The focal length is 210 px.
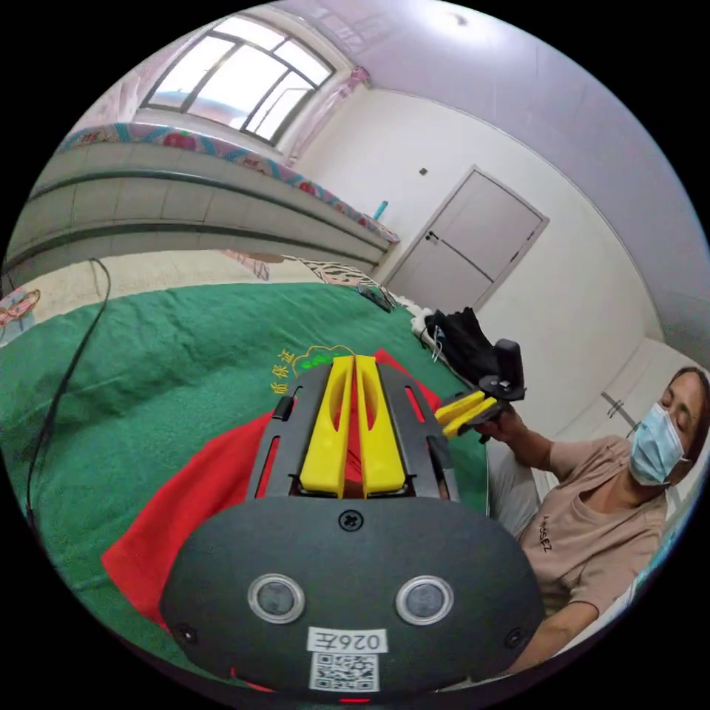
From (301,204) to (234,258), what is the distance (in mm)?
810

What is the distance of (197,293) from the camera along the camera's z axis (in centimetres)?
29.0

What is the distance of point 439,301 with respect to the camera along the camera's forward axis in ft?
7.538

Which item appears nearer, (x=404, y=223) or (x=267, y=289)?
(x=267, y=289)

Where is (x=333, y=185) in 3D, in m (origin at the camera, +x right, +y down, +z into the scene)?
(-0.322, -2.482, 2.310)

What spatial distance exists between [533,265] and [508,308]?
59.6 cm

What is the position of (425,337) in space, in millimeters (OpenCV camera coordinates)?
(270, -93, 787)

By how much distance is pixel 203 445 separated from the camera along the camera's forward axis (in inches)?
6.73

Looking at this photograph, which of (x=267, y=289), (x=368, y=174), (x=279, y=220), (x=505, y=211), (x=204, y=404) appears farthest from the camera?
(x=368, y=174)

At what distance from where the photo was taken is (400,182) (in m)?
1.997

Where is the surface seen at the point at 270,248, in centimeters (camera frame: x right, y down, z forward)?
(-52.1, -68.2, 108.6)

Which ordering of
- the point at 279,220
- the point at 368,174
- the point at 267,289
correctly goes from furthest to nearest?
1. the point at 368,174
2. the point at 279,220
3. the point at 267,289

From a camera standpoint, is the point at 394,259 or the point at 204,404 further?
the point at 394,259

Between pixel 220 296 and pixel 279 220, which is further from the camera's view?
pixel 279 220

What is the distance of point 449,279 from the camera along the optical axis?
2.171 m

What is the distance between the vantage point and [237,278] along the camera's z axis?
0.418m

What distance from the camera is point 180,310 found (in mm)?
246

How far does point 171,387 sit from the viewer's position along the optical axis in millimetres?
192

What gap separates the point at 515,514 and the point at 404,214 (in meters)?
2.821

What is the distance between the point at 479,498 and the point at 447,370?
1.592 ft

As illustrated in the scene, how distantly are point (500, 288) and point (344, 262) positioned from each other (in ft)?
5.639

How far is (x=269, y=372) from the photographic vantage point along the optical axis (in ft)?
0.986
